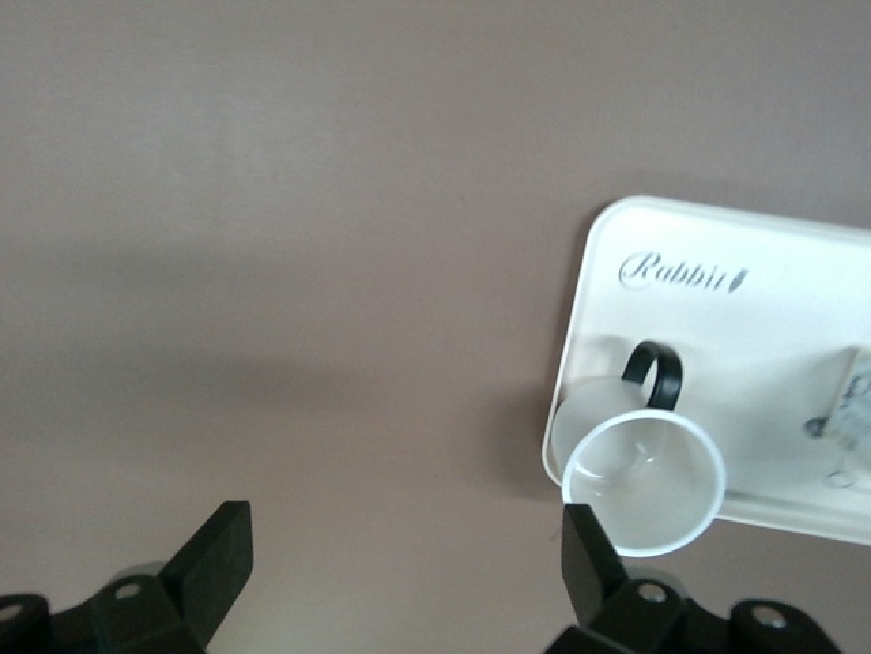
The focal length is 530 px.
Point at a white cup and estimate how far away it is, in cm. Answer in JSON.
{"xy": [636, 462], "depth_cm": 40.1}
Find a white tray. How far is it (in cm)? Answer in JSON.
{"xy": [766, 326], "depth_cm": 37.4}
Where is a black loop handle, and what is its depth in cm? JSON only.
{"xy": [670, 371], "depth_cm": 31.3}
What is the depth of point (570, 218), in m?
0.369
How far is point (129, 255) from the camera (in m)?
0.396
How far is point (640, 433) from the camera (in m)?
0.395
